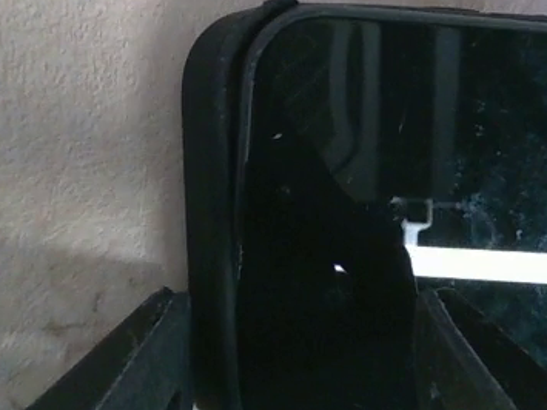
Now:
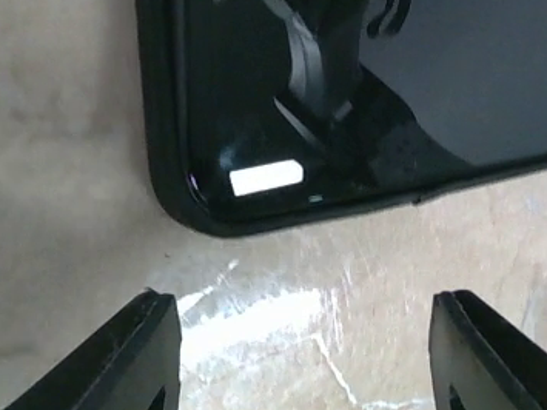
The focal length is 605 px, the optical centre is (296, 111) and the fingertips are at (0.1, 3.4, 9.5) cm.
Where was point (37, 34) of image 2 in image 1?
[80, 226]
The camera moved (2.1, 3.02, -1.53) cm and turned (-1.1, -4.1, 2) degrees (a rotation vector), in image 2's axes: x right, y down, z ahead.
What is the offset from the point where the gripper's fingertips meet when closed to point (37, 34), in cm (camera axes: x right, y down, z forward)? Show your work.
In image 1: (80, 226)
Lens distortion: small
Without the rotation = (80, 226) rotated by (1.1, 4.1, -2) degrees = (132, 218)
Shift in y = 218 - 34 = 184 px
Pixels from centre = 218 - 111 = 107 px
Depth = (focal length · move down - pixels from centre · move ahead) / shift = (605 · 3.02 - 107 · (-1.53)) / 184 = (1827.1 - (-163.71)) / 184 = 1990.81 / 184 = 10.8 cm
Right of the camera = (x - centre x) · depth / focal length = (37 - 296) · 10.8 / 605 = -4.6 cm
Down from the camera = (y - centre y) · depth / focal length = (34 - 111) · 10.8 / 605 = -1.4 cm
From the fingertips = (right, down, depth) - fingertips = (-4.6, -1.4, 10.8) - (0.1, 3.4, 9.5) = (-4.7, -4.8, 1.3) cm
Is that point where the fingertips would close? no
